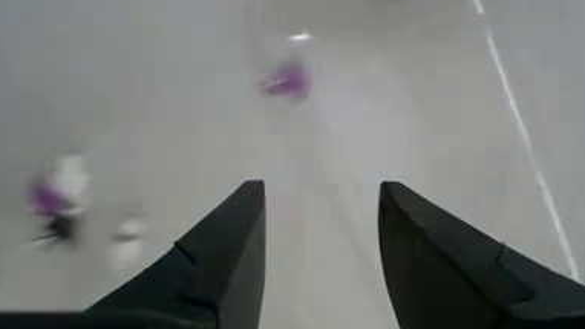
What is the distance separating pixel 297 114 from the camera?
0.264m

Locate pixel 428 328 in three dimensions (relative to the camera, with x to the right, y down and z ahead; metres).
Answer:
(0.022, 0.027, 0.084)

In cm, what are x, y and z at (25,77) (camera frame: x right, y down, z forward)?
(-15.0, -4.9, 27.5)

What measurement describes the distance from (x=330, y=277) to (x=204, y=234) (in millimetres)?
233

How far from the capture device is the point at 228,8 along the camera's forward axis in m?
0.247

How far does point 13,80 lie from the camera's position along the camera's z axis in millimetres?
277

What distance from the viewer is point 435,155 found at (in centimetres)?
26.5

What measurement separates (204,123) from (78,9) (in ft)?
0.291

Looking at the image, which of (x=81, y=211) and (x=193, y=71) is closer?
(x=193, y=71)

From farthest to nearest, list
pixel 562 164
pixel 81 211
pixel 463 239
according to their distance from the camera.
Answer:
1. pixel 81 211
2. pixel 562 164
3. pixel 463 239

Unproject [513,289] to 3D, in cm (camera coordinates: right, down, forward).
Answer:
(2.8, 1.6, 6.5)

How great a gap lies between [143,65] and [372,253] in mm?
166

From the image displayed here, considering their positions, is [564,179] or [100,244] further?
[100,244]

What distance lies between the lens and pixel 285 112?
0.265 metres

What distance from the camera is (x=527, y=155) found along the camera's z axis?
25.9 centimetres

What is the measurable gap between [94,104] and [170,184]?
0.062 metres

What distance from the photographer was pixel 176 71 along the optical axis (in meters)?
0.263

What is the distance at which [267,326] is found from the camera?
0.323 meters

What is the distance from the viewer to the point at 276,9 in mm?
244

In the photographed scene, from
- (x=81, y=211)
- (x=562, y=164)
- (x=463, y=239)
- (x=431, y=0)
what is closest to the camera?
(x=463, y=239)

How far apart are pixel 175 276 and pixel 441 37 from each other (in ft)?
0.686

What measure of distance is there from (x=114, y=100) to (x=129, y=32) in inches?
1.56

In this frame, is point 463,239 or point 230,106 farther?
point 230,106
